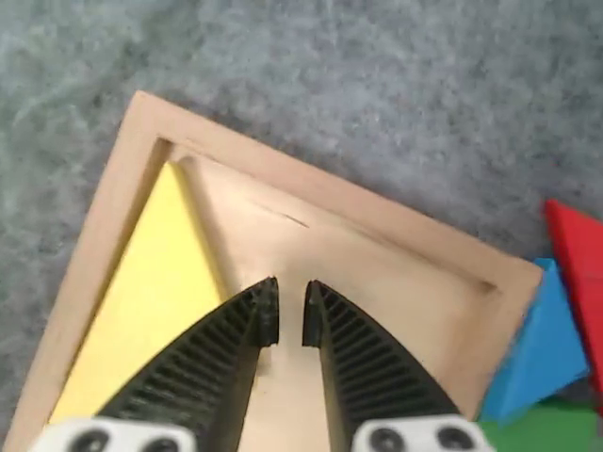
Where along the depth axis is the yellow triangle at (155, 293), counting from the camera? 126 millimeters.
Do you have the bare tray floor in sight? Yes
